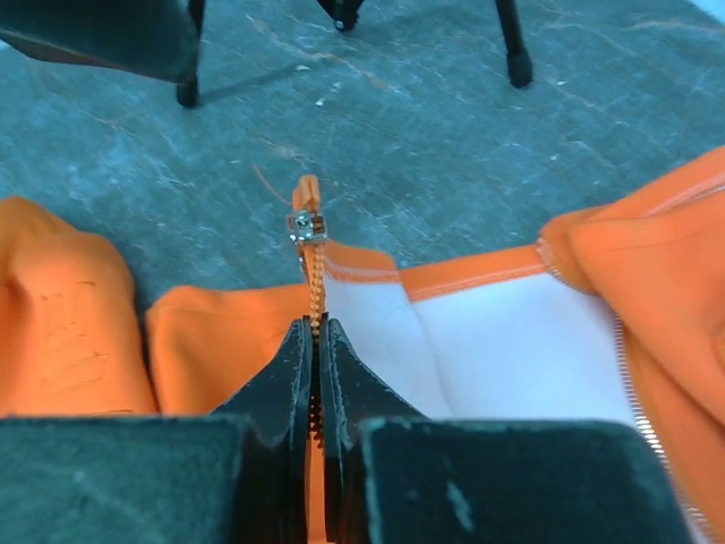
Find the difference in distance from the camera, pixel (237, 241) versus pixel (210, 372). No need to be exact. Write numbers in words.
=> sixty-seven millimetres
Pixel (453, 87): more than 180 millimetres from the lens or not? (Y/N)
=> Y
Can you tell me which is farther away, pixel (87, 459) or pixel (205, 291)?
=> pixel (205, 291)
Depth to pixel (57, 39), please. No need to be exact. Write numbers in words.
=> one hundred thirty-five millimetres
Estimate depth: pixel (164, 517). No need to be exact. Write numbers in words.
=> thirty millimetres
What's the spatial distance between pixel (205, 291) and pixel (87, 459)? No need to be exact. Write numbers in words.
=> two hundred fifty-seven millimetres
